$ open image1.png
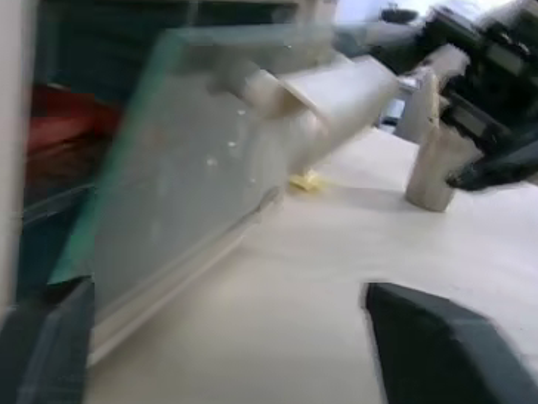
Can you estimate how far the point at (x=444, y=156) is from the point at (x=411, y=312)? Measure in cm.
about 55.0 centimeters
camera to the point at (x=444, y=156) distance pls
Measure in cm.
about 61.4 centimeters
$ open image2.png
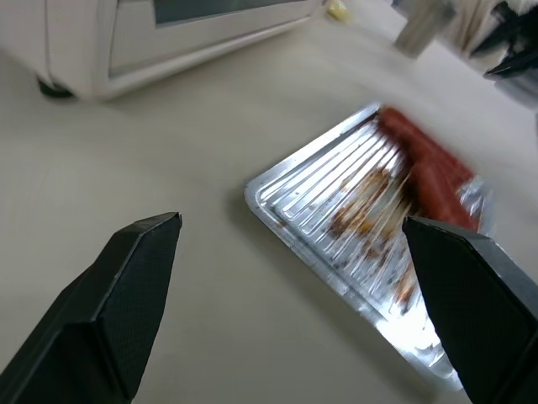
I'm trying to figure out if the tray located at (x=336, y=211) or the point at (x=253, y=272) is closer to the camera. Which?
the point at (x=253, y=272)
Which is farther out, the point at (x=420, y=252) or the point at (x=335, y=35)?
the point at (x=335, y=35)
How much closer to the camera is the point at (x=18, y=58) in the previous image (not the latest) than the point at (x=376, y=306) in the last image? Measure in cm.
2.9 centimeters
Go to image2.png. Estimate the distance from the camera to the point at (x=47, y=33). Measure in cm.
about 13.1 centimeters
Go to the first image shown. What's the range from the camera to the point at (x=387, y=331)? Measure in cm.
about 9.6 centimeters
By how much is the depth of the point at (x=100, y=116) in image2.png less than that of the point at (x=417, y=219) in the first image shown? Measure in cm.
43.3 centimeters
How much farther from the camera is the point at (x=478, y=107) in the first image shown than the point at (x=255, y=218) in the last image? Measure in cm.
15.0 centimeters
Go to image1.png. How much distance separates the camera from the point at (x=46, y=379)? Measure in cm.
about 6.4 centimeters
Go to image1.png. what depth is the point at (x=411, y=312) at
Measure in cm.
about 8.9 centimeters
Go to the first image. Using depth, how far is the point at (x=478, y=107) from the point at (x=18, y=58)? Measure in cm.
about 25.1 centimeters
